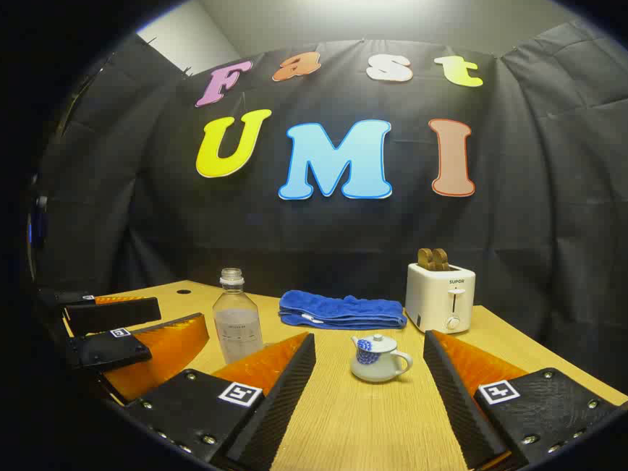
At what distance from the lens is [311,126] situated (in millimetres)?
735

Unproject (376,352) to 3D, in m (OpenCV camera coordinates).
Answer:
(0.080, 0.190, 0.282)

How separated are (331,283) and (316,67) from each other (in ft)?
3.377

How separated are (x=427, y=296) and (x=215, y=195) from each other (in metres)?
0.772

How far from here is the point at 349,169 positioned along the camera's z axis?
69.6 cm

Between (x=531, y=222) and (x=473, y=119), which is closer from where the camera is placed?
(x=531, y=222)

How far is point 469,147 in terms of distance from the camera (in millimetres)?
620

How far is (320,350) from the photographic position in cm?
40.2

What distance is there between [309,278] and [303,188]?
32.3 centimetres

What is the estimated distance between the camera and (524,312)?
1.512 ft

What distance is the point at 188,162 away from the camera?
822 millimetres

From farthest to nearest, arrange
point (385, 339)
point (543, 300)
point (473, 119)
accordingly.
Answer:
point (473, 119)
point (543, 300)
point (385, 339)

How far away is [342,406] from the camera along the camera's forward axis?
0.227 meters

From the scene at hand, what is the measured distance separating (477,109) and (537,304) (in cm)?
84.9

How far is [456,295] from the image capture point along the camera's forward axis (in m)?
0.405

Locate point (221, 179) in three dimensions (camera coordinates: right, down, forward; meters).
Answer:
(-0.352, -0.226, 0.790)

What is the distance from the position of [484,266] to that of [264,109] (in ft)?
3.436

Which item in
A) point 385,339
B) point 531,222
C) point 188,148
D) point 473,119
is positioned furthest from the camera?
point 188,148

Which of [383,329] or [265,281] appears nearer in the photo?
[383,329]

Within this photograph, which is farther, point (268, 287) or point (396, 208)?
point (268, 287)

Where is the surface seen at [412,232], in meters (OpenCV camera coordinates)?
(0.299, -0.010, 0.660)

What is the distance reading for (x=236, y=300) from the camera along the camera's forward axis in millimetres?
263

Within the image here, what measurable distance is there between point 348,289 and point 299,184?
405 millimetres
